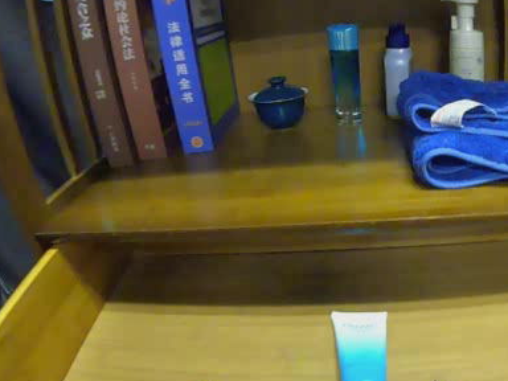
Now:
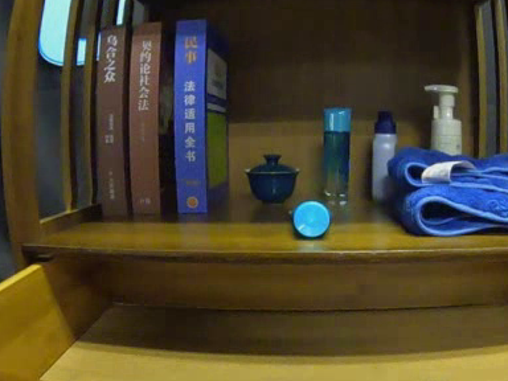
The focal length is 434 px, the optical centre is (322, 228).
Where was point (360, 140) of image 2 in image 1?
[370, 57]
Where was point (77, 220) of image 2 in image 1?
[84, 184]
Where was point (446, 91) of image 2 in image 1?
[464, 2]
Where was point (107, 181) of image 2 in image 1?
[108, 135]
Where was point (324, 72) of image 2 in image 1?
out of view
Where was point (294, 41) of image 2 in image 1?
out of view
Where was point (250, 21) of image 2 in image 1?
out of view
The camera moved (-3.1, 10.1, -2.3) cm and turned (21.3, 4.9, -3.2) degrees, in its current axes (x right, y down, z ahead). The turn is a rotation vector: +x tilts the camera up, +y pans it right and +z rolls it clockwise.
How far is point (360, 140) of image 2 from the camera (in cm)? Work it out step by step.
In image 1: (370, 57)
Lens distortion: too large to triangulate
Depth ~ 67.5 cm
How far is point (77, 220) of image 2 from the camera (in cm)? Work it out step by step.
In image 1: (84, 184)
Lens distortion: too large to triangulate
Depth ~ 45.0 cm
